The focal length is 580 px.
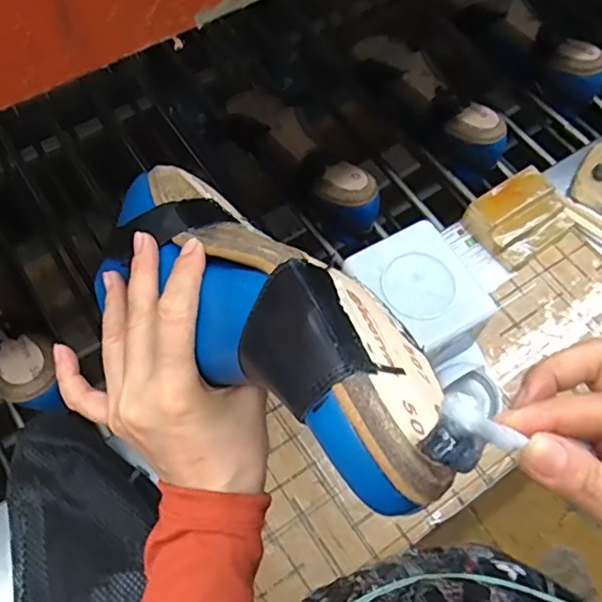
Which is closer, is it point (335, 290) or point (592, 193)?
point (335, 290)

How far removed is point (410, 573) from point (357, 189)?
403 mm

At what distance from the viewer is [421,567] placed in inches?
15.38

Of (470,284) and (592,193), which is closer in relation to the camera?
(470,284)

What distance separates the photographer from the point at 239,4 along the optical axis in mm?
278

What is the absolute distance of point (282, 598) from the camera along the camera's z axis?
1.618 ft

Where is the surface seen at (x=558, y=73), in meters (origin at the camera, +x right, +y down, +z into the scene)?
(0.348, -0.308, 0.791)

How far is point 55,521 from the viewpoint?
1.483ft

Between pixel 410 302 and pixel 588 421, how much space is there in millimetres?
281

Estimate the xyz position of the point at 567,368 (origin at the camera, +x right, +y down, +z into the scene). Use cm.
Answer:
(11.4, 2.9, 25.0)

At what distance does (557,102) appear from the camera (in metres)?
0.814

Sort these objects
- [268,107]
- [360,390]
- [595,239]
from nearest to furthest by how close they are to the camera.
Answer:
[360,390] → [595,239] → [268,107]

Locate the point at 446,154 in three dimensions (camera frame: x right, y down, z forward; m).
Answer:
(0.190, -0.191, 0.762)

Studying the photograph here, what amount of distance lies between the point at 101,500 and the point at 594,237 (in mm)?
576

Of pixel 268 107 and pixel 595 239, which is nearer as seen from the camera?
pixel 595 239

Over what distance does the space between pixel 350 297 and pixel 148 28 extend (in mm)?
149

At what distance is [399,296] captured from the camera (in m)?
0.498

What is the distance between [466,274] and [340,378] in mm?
344

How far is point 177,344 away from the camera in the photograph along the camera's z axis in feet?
0.857

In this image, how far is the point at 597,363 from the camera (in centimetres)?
25.0

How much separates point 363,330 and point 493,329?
0.417m

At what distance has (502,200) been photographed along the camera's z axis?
0.640 m

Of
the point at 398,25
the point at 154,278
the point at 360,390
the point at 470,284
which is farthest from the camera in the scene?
the point at 398,25
